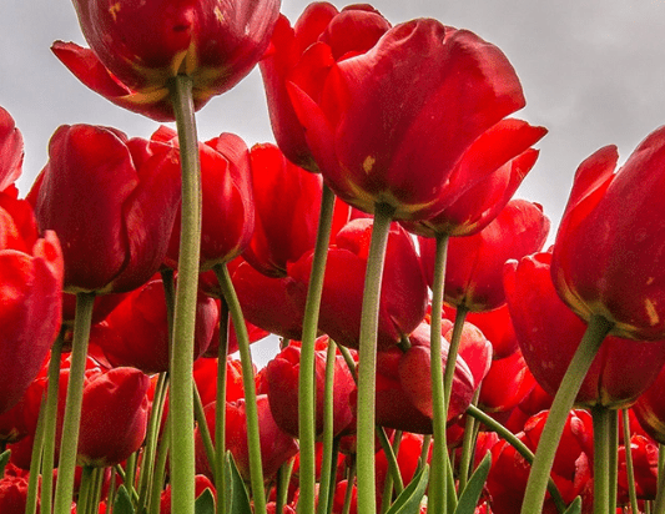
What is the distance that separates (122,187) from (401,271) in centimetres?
22

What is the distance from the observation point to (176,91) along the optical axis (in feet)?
1.26

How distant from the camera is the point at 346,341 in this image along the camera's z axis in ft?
1.91

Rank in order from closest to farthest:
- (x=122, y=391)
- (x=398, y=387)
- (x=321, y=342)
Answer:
(x=398, y=387)
(x=122, y=391)
(x=321, y=342)

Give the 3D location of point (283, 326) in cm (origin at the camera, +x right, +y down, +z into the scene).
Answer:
(-4, 5, 64)

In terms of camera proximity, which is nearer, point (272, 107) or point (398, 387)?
point (272, 107)

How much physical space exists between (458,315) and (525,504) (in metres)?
0.28

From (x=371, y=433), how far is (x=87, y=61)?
25cm

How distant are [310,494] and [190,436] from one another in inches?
4.9

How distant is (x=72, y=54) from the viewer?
45 centimetres

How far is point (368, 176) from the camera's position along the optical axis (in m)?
0.42

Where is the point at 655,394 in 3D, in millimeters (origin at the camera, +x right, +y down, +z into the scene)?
(218, 93, 558)

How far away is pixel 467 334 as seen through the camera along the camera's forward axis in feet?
2.25

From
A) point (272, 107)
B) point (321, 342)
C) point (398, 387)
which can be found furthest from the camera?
point (321, 342)

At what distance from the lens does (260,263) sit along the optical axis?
0.60 meters

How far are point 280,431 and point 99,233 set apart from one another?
409mm

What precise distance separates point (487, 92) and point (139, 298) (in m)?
0.34

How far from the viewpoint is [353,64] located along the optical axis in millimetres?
412

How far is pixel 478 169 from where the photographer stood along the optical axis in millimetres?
444

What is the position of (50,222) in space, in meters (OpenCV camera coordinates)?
(-0.14, -0.02, 0.42)

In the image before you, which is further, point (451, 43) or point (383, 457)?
point (383, 457)

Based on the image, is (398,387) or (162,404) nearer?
(398,387)

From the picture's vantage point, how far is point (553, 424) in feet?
1.09
